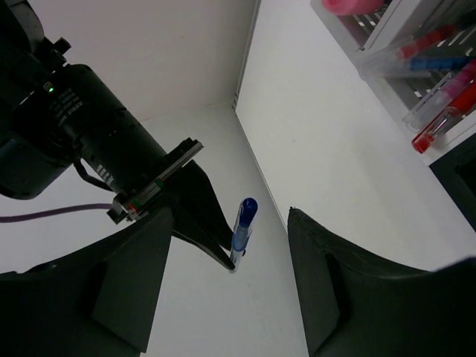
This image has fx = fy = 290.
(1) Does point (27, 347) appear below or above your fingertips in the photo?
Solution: In the photo, point (27, 347) is below the fingertips.
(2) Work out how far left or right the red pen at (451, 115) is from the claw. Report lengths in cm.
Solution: Roughly 14.2 centimeters to the right.
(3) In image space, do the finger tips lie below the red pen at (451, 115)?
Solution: Yes.
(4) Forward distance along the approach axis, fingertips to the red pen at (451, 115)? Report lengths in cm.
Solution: 6.7 centimeters from the fingertips.
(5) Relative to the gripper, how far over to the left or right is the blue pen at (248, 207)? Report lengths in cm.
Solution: Probably 1.1 centimeters to the right.
